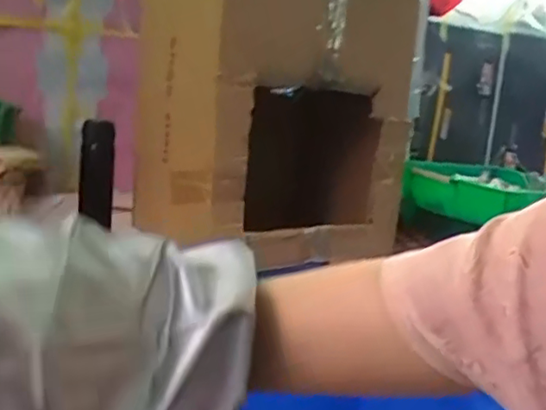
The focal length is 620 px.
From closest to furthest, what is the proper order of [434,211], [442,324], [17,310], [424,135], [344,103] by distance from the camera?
1. [17,310]
2. [442,324]
3. [344,103]
4. [434,211]
5. [424,135]

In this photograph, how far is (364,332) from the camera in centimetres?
30.1

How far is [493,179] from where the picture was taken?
1.57 meters

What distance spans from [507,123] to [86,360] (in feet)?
6.39

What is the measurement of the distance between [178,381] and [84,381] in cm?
4.0

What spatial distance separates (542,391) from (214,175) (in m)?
0.75

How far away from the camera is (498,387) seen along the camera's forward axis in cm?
27.1

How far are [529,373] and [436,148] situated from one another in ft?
5.39

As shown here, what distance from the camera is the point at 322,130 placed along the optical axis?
108.9cm

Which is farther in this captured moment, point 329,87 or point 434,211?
point 434,211

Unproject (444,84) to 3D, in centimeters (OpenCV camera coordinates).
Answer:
(52.8, -37.2, 188.1)

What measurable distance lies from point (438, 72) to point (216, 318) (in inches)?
67.43

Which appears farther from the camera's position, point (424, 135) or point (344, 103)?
point (424, 135)

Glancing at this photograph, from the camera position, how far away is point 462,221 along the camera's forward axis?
135.9 cm

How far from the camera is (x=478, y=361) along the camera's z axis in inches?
10.61

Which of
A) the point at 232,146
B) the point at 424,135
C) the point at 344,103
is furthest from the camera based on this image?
the point at 424,135

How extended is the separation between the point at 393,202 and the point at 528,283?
980mm

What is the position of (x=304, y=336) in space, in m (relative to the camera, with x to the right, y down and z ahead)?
(0.016, 0.065, 0.307)

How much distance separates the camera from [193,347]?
0.27m

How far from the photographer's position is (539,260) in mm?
263

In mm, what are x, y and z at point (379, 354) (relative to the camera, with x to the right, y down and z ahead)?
(52, 73, 302)

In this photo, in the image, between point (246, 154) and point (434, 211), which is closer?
point (246, 154)

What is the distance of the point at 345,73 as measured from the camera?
111.1cm
